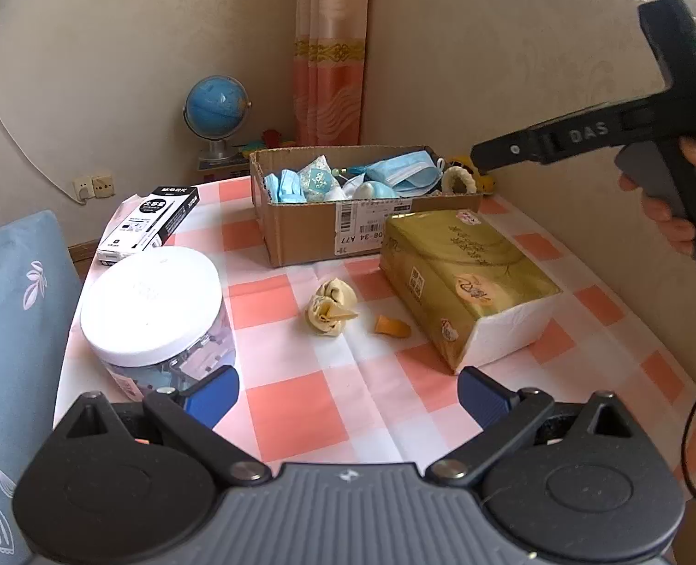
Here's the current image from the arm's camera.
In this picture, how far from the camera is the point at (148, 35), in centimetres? 77.9 cm.
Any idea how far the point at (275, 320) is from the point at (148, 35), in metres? 1.174 m.
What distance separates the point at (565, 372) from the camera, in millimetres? 239 mm.
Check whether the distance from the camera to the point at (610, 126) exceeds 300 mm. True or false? False.
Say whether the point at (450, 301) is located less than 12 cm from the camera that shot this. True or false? False.
